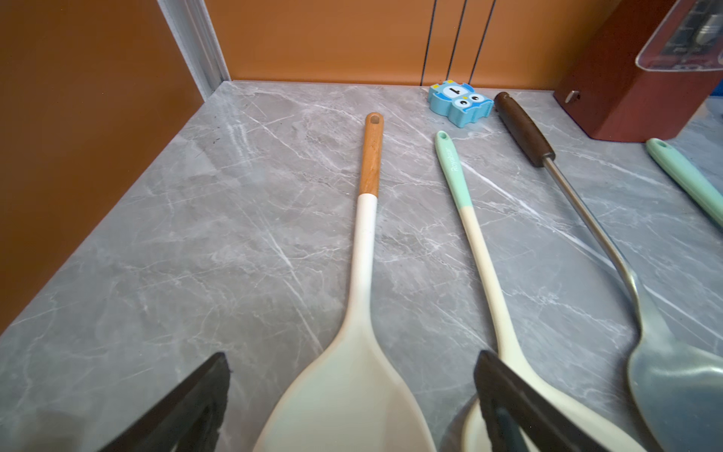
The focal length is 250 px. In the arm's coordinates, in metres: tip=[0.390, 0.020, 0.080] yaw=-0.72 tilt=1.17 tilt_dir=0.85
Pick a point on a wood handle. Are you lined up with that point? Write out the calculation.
Wood handle: pixel (371, 162)
Spot straight below the gripper: (354, 391)
Gap right in the picture ≈ 0.016 m
Gap up in the picture ≈ 0.173 m
Picture right, in the arm's axes = (cos(yaw), sin(yaw)) = (cos(-0.72), sin(-0.72)) = (0.752, -0.659)
Picture up, in the arm's axes = (-sin(yaw), cos(yaw)) = (0.659, 0.752)
Move = gap right · picture right + gap up · picture up = 0.016 · (0.752, -0.659) + 0.173 · (0.659, 0.752) = (0.126, 0.120) m
Target = tip + move = (0.390, 0.020) + (0.126, 0.120) = (0.516, 0.140) m
Distance to move = √(0.126² + 0.120²) = 0.174 m
Lined up (within 0.02 m)? 0.174 ≥ 0.02, so no
